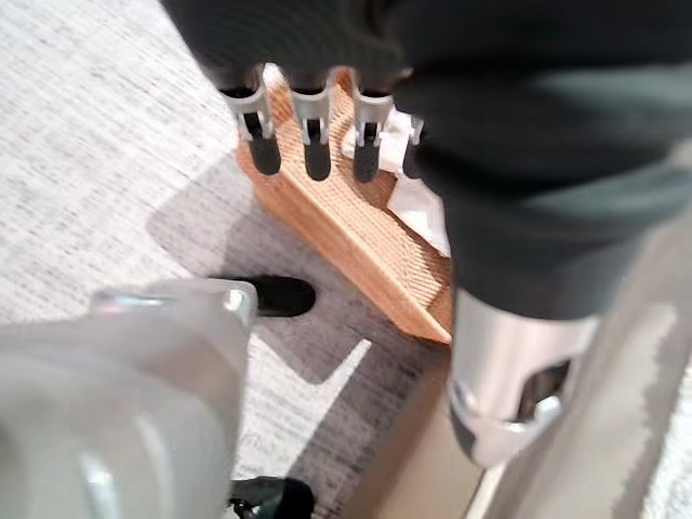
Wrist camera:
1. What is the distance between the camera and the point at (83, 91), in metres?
About 0.506 metres from the camera.
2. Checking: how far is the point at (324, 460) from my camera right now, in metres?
About 0.539 metres.
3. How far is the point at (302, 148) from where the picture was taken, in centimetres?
Close to 47.3 centimetres.
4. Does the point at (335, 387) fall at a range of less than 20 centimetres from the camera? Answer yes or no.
No
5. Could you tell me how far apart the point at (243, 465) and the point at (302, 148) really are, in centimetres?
~47.8 centimetres
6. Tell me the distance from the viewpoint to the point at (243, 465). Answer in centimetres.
Roughly 51.7 centimetres.
